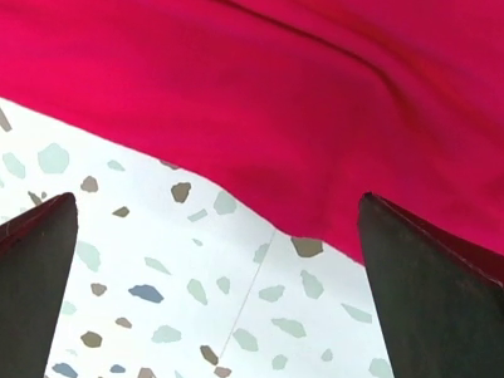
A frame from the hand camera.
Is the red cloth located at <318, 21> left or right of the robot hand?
Relative to the end effector, the red cloth located at <318, 21> falls on the right.
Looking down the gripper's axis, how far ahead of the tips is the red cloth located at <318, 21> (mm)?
For the fingertips to be even with the red cloth located at <318, 21>, the arm must advance 65 millimeters.
